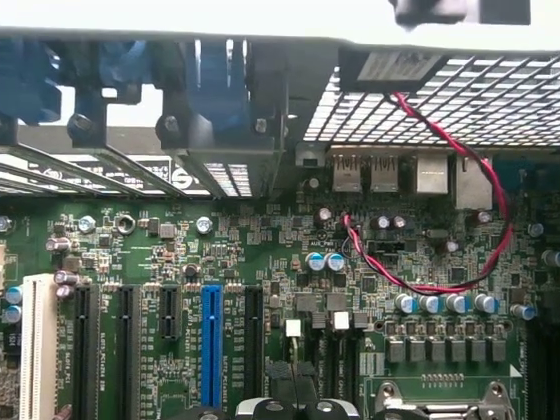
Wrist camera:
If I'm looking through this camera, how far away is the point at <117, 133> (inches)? The depth is 7.9 in.
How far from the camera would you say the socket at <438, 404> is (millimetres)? 197 mm, roughly.
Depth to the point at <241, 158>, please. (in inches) Maybe 3.9 in.
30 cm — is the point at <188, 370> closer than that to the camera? yep
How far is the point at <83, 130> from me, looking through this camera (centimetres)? Estimated at 9.1 cm.
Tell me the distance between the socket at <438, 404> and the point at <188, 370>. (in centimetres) Just about 12.8 cm.
